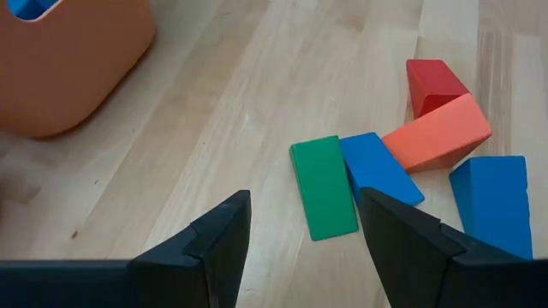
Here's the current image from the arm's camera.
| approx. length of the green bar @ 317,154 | 6.0 centimeters |
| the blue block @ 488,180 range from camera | 15.8 centimeters |
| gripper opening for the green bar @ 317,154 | 3.0 centimeters |
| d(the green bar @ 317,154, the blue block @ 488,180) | 9.9 centimeters |
